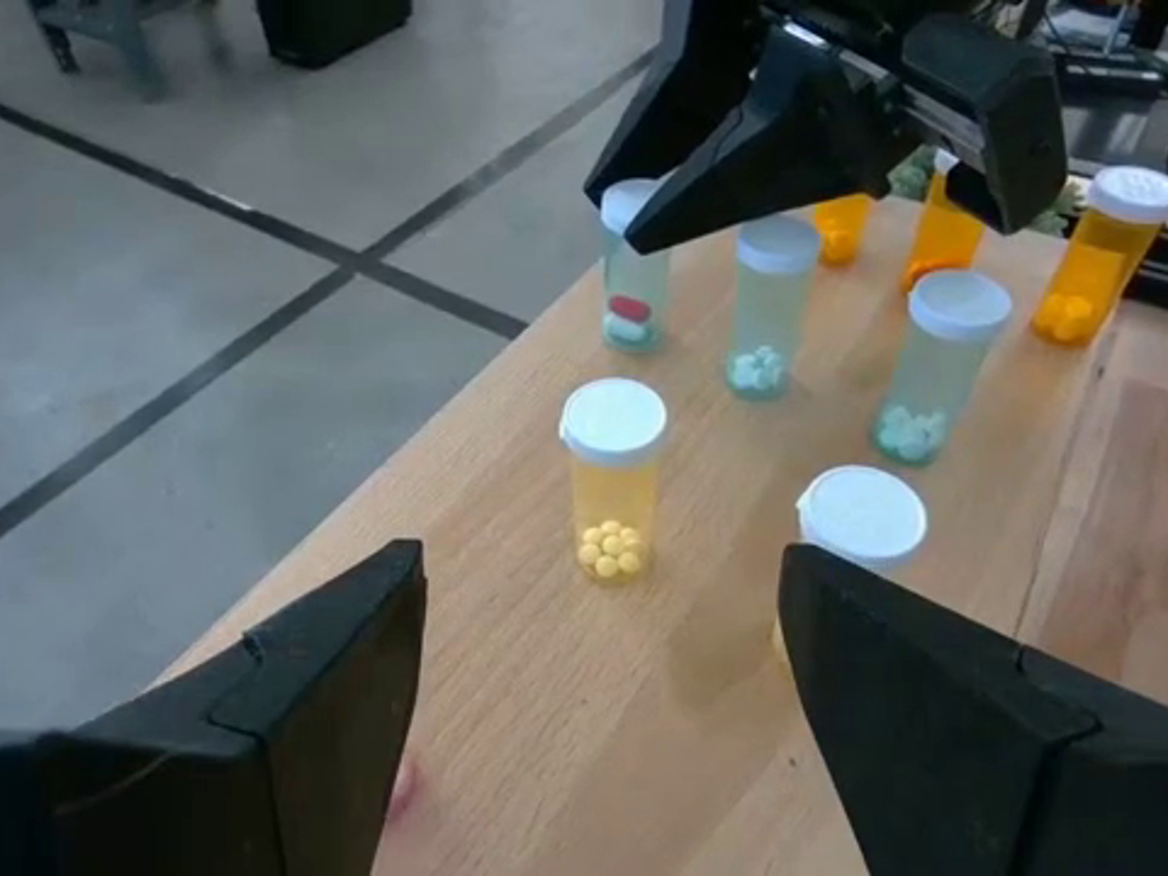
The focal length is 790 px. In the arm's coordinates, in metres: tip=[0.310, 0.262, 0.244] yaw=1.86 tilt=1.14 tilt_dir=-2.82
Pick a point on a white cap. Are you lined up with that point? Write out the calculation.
White cap: pixel (616, 412)
Going straight down, the gripper lands at: (623, 853)
Error right in the image ≈ 0.004 m
Error up in the image ≈ 0.086 m
Image right, in the arm's axes = (cos(yaw), sin(yaw)) = (cos(1.86), sin(1.86)) = (-0.285, 0.958)
Image up, in the arm's axes = (-sin(yaw), cos(yaw)) = (-0.958, -0.285)
Move = error right × image right + error up × image up = 0.004 × (-0.285, 0.958) + 0.086 × (-0.958, -0.285) = (-0.084, -0.021) m
New position = tip + move = (0.310, 0.262) + (-0.084, -0.021) = (0.226, 0.241) m
Distance to move = √((-0.084)² + (-0.021)²) = 0.087 m
Lined up (within 0.02 m)? 0.087 ≥ 0.02, so no
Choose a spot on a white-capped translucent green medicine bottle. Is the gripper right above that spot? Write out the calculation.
White-capped translucent green medicine bottle: pixel (777, 242)
Going straight down, the gripper lands at: (623, 853)
Error right in the image ≈ 0.060 m
Error up in the image ≈ 0.160 m
Image right, in the arm's axes = (cos(yaw), sin(yaw)) = (cos(1.86), sin(1.86)) = (-0.285, 0.958)
Image up, in the arm's axes = (-sin(yaw), cos(yaw)) = (-0.958, -0.285)
Move = error right × image right + error up × image up = 0.060 × (-0.285, 0.958) + 0.160 × (-0.958, -0.285) = (-0.170, 0.012) m
New position = tip + move = (0.310, 0.262) + (-0.170, 0.012) = (0.140, 0.274) m
Distance to move = √((-0.170)² + 0.012²) = 0.170 m
Lined up (within 0.02 m)? 0.170 ≥ 0.02, so no
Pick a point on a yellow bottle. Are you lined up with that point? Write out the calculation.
Yellow bottle: pixel (1135, 195)
Going straight down, the gripper lands at: (623, 853)
Error right in the image ≈ 0.181 m
Error up in the image ≈ 0.178 m
Image right, in the arm's axes = (cos(yaw), sin(yaw)) = (cos(1.86), sin(1.86)) = (-0.285, 0.958)
Image up, in the arm's axes = (-sin(yaw), cos(yaw)) = (-0.958, -0.285)
Move = error right × image right + error up × image up = 0.181 × (-0.285, 0.958) + 0.178 × (-0.958, -0.285) = (-0.222, 0.123) m
New position = tip + move = (0.310, 0.262) + (-0.222, 0.123) = (0.088, 0.385) m
Distance to move = √((-0.222)² + 0.123²) = 0.254 m
Lined up (within 0.02 m)? 0.254 ≥ 0.02, so no
